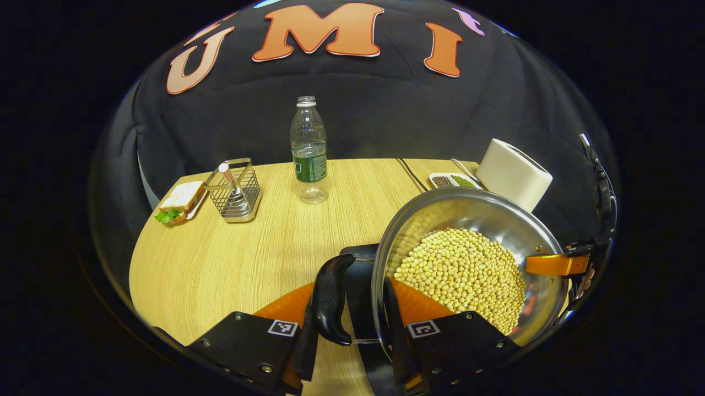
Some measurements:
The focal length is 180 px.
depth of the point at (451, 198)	0.200 meters
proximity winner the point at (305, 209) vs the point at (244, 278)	the point at (244, 278)
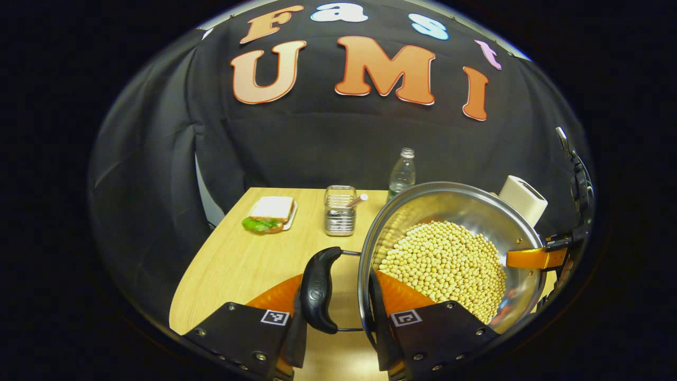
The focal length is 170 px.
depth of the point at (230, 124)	0.569 meters
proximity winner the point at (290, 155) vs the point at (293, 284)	the point at (293, 284)
